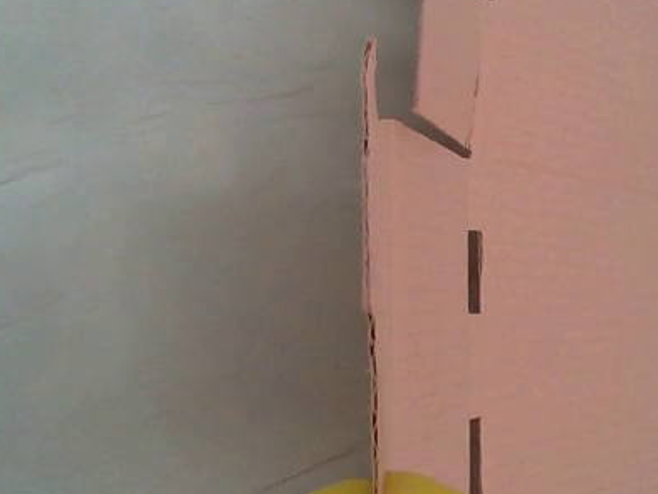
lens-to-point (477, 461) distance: 6.1 inches
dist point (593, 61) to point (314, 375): 4.8 inches
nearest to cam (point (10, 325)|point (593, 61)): point (10, 325)
